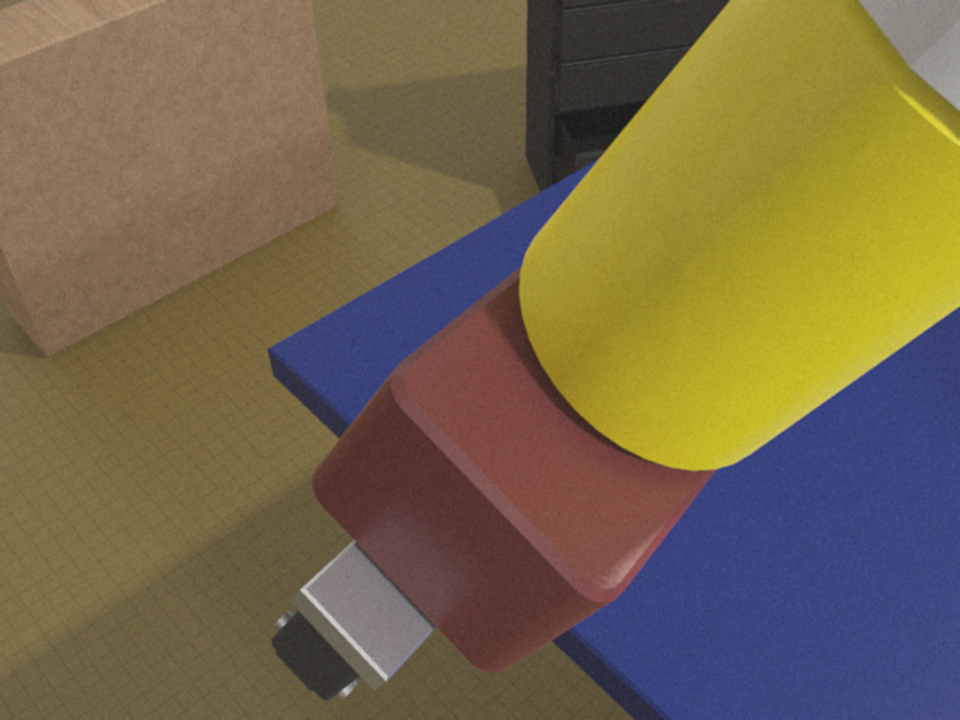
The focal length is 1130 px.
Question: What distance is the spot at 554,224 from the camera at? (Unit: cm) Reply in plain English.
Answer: The depth is 16.8 cm.

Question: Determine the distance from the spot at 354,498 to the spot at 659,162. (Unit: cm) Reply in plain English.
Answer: Close to 7.0 cm.

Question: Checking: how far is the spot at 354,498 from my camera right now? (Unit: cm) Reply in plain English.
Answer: It's roughly 17.3 cm from the lens.

